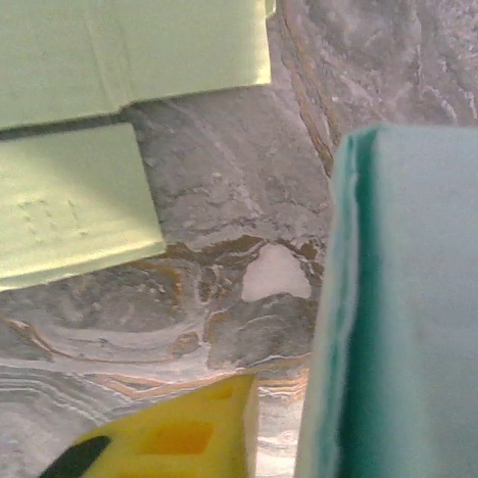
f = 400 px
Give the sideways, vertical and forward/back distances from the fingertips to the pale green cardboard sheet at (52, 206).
The TCP reaches the pale green cardboard sheet at (52, 206) after a tool-frame translation of 58 mm left, 38 mm up and 22 mm forward.
